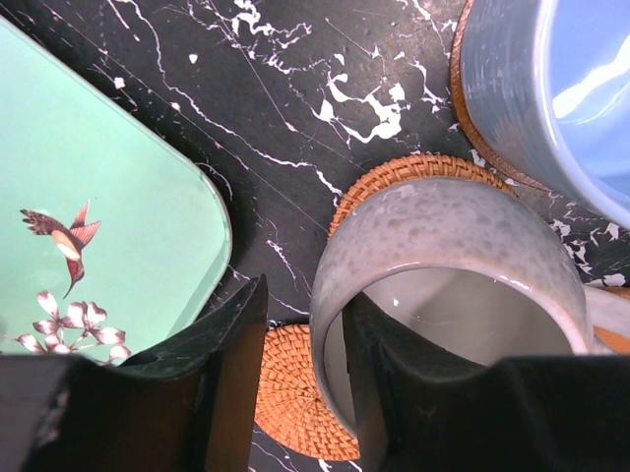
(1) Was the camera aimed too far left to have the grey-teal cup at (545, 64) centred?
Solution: yes
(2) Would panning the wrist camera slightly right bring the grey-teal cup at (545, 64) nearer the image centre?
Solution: yes
